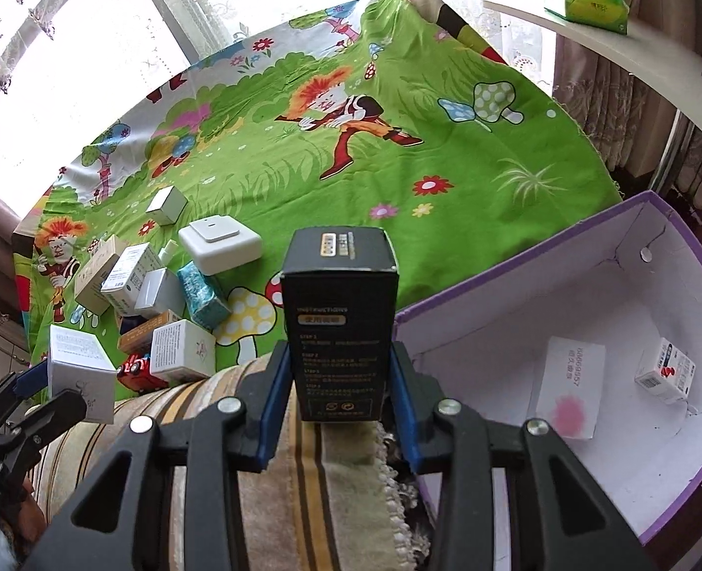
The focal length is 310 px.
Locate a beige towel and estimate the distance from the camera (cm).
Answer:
[316,505], 10.7 cm

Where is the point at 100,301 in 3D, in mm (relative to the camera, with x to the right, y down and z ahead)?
(-334, 27, 304)

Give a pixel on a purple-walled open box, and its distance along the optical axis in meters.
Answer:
[558, 268], 0.228 meters

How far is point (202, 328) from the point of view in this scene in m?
0.228

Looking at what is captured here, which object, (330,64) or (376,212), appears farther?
(330,64)

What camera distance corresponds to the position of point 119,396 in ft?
0.788

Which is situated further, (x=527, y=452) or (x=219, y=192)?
(x=219, y=192)

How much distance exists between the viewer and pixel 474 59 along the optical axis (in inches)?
9.75

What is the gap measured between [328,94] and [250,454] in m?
0.475

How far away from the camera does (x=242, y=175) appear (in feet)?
1.182

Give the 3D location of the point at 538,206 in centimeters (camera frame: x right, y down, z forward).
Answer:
(15.6, -6.3, 21.1)

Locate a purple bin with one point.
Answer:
(623, 277)

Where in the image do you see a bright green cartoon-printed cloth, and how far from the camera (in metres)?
[435,158], 0.278 metres

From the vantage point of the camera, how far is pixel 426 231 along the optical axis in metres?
0.231

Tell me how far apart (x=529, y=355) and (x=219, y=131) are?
1.874 feet

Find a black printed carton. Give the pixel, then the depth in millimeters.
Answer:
(341, 327), 103 millimeters

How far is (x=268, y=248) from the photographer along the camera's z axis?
0.916ft

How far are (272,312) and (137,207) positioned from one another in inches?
16.22

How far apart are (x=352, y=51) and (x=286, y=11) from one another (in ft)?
0.761

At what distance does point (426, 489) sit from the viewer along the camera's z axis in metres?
0.142

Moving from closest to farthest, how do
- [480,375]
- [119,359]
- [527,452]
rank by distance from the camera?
1. [527,452]
2. [480,375]
3. [119,359]

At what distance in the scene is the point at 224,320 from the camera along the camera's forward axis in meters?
0.250

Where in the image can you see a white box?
(569, 391)
